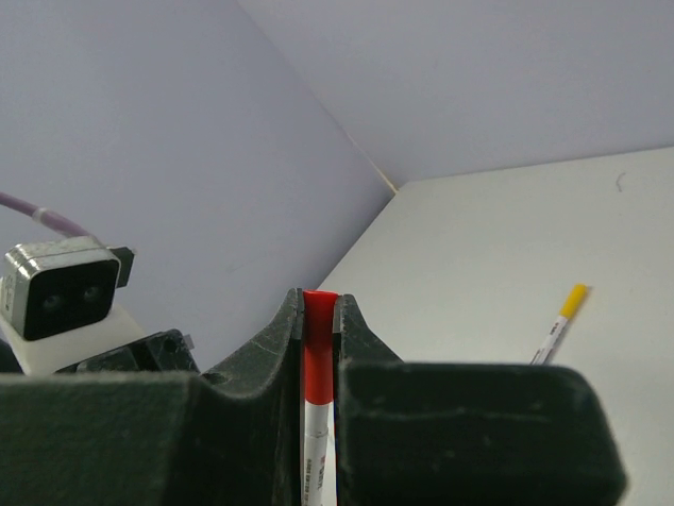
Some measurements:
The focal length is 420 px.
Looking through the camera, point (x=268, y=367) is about 8 centimeters away.
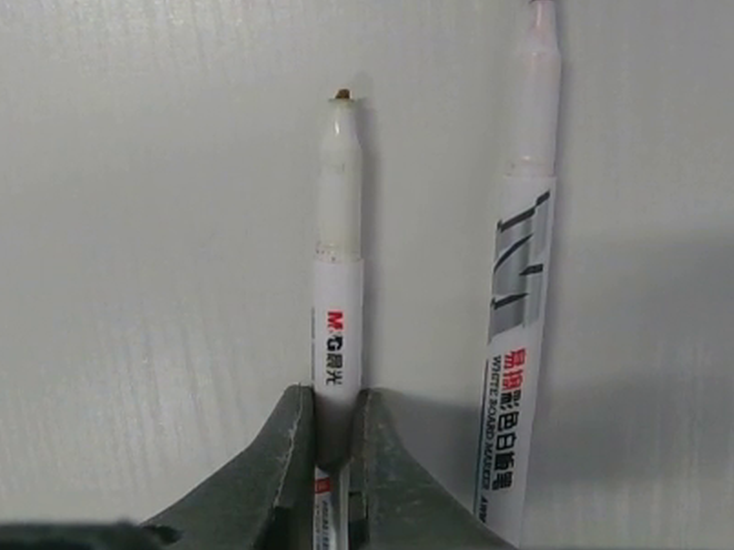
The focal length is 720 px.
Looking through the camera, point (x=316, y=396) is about 14 centimeters away.
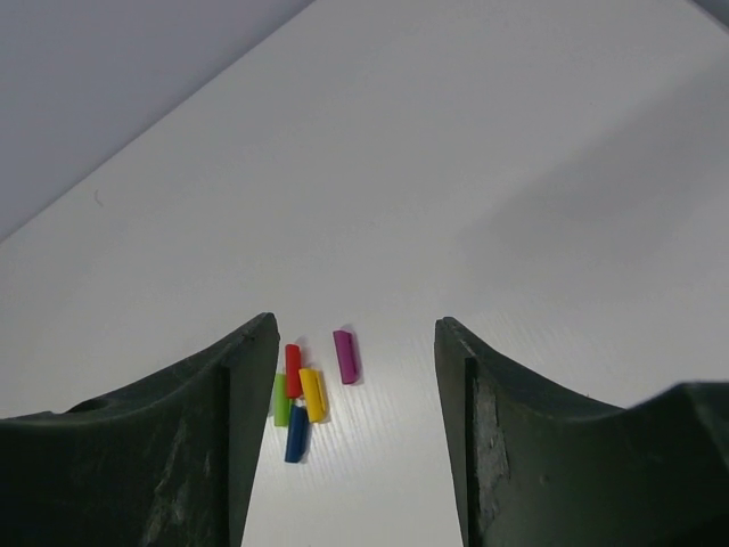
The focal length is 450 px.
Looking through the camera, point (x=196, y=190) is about 50 centimeters away.
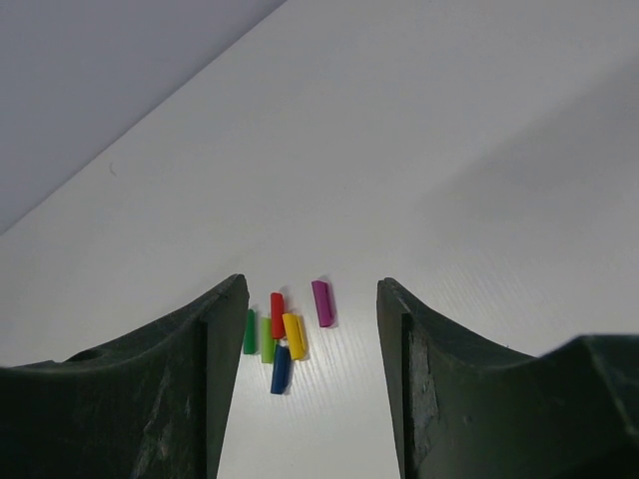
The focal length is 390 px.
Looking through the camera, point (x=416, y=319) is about 10 centimeters away.
